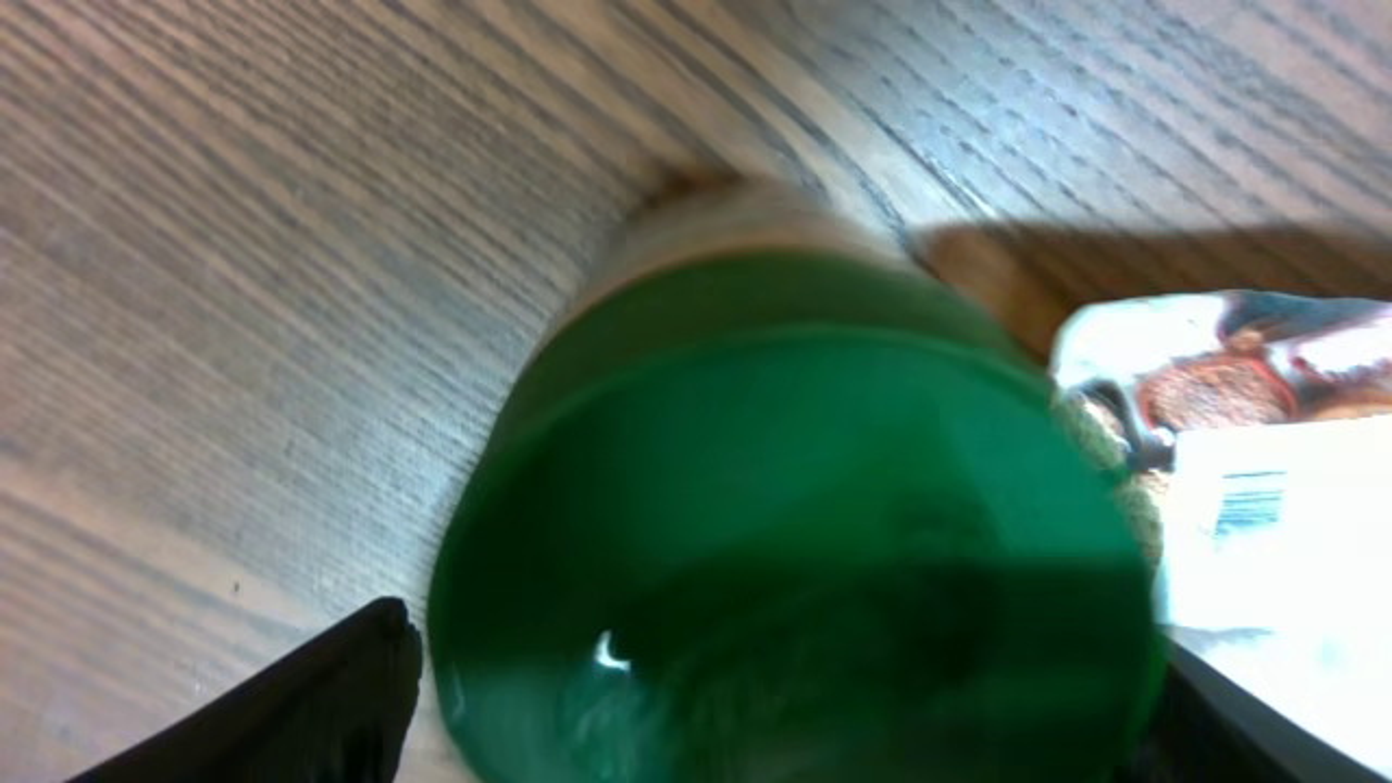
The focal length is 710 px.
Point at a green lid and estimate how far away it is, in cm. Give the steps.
Pixel: (790, 573)
Opposite edges: (454, 519), (1116, 515)
Apparent size = sqrt((1116 - 454)^2 + (519 - 515)^2) = 662 px
Real size: about 5.5 cm
Distance from the camera = focal length * real size / apparent size = 710 * 5.5 / 662 = 5.9 cm
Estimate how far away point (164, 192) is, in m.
0.134
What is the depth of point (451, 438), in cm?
15.1
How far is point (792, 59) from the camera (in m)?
0.120
